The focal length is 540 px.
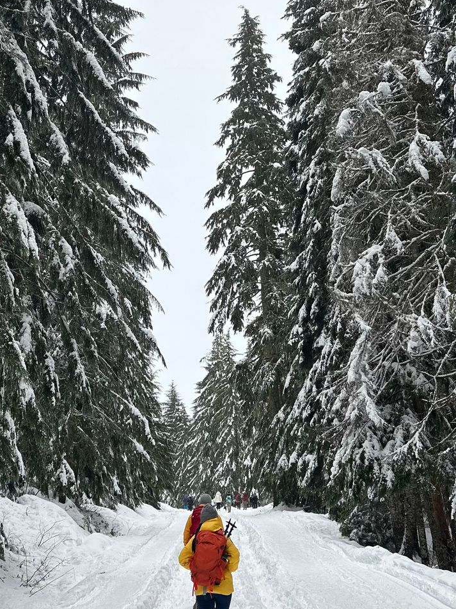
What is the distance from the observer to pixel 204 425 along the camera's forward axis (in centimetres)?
4394

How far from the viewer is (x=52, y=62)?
10.3 m

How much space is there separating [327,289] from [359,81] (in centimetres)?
521

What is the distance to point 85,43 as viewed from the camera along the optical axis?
11.1 meters

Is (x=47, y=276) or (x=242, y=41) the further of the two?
(x=242, y=41)

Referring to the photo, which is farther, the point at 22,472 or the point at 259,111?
the point at 259,111

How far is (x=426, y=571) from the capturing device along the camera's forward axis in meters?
9.16

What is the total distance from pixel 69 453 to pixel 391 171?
30.0ft

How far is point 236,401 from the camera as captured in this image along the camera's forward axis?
25.5 m

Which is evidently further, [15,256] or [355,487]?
[355,487]

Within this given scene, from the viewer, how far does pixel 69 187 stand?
10302 mm

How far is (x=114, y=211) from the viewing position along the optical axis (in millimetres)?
12331

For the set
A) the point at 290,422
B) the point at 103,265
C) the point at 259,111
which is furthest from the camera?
the point at 259,111

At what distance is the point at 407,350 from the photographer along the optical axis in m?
9.28

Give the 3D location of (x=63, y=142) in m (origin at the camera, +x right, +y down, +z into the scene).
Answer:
(-3.02, -2.98, 9.50)

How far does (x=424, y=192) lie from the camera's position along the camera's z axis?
1049 cm

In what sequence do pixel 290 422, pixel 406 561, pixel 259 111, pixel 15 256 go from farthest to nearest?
pixel 259 111, pixel 290 422, pixel 406 561, pixel 15 256

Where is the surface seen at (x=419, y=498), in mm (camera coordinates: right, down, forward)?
(3814, 3797, 11512)

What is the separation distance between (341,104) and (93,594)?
33.9 feet

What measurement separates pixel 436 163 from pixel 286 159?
8261 millimetres

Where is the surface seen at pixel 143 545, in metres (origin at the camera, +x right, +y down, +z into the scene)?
(-2.25, 6.25, 15.02)

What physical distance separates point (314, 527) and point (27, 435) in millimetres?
9718

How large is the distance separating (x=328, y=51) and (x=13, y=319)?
980cm
